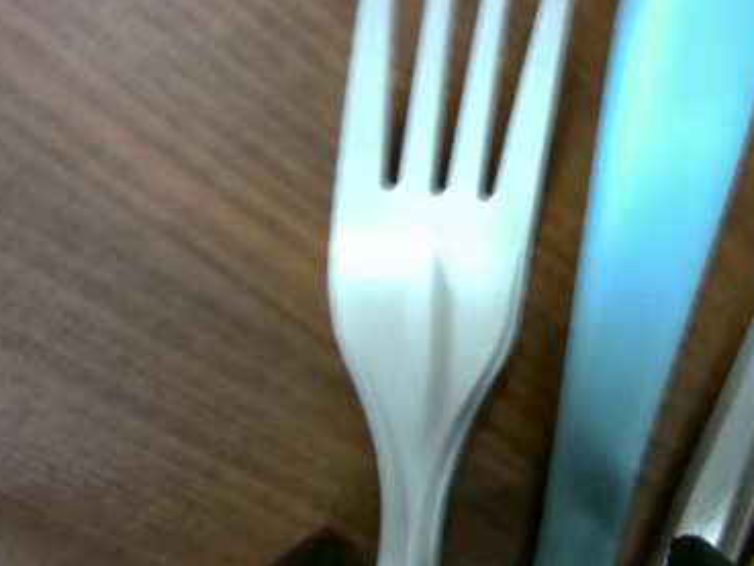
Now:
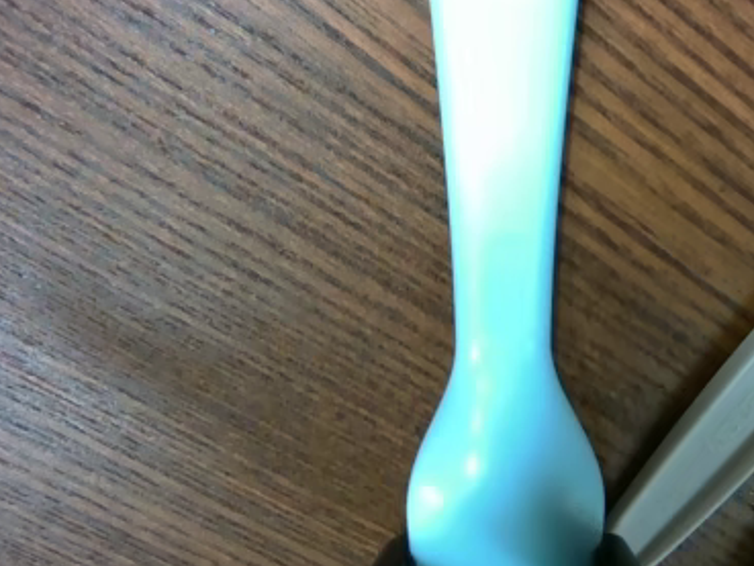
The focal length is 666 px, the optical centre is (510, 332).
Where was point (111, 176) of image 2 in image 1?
[57, 419]
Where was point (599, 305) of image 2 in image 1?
[499, 512]
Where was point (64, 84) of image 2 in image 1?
[17, 342]
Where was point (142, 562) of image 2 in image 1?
out of view
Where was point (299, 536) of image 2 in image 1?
out of view
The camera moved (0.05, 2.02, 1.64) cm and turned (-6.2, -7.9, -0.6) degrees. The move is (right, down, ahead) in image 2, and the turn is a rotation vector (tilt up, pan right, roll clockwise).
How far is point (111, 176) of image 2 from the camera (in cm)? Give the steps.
Match in image 1: (57, 419)
Lens distortion: small
With the camera's turn undone = (57, 419) rotated by (6.2, 7.9, 0.6) degrees = (183, 339)
Shift in y = 339 − 176 = 163 px
Pixels from centre = 339 − 332 = 7 px
Depth = (focal length × move down − pixels from centre × move ahead) ÷ shift = (666 × 2.02 − 7 × 1.64) ÷ 163 = (1345.32 − 11.48) ÷ 163 = 1333.84 ÷ 163 = 8.2 cm
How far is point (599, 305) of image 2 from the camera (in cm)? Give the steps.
Match in image 1: (499, 512)
Lens distortion: small
With the camera's turn undone = (499, 512) rotated by (6.2, 7.9, 0.6) degrees = (589, 438)
Shift in y = 438 − 305 = 133 px
Pixels from centre = 438 − 332 = 106 px
Depth = (focal length × move down − pixels from centre × move ahead) ÷ shift = (666 × 2.02 − 106 × 1.64) ÷ 133 = (1345.32 − 173.84) ÷ 133 = 1171.48 ÷ 133 = 8.8 cm
